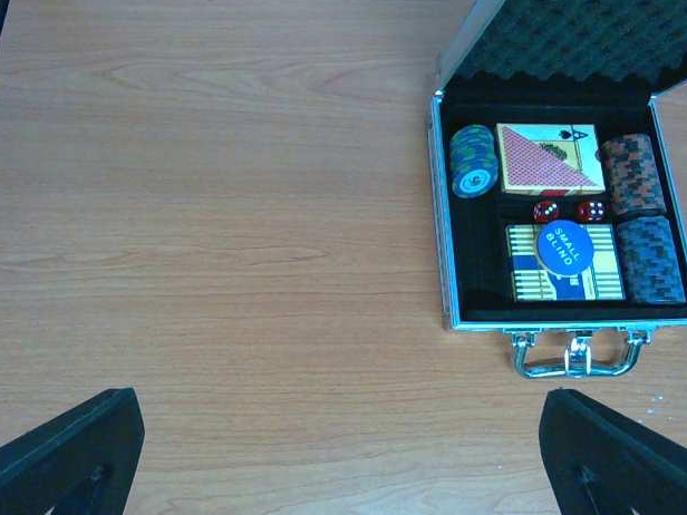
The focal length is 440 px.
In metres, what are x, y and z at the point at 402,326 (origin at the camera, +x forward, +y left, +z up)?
(0.366, -0.049, -0.057)

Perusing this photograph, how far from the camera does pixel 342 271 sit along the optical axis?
0.375 m

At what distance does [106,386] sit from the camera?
13.37 inches

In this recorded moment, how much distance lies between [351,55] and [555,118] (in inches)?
8.03

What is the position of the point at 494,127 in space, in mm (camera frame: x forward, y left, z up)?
(395, -137, 118)

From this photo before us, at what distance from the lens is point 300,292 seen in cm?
36.9

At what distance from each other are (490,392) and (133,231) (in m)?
0.331

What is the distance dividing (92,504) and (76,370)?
314 mm

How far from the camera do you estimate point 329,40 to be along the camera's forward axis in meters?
0.439

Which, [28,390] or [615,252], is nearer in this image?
[28,390]

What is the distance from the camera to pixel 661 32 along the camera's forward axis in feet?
1.051

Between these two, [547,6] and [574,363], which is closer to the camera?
[547,6]

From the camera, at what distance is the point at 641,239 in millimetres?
357

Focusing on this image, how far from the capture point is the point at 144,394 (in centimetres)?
34.0

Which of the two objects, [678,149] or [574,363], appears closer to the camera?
[574,363]

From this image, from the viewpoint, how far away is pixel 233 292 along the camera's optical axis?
36.5 cm

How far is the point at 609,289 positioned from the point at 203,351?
33.6 cm

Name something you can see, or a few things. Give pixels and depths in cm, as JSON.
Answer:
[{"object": "blue disc", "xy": [562, 246], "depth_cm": 35.7}, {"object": "red deck", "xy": [547, 158], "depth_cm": 38.5}, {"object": "handle", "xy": [577, 355], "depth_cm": 35.1}, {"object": "blue-yellow deck", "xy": [532, 281], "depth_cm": 35.6}]
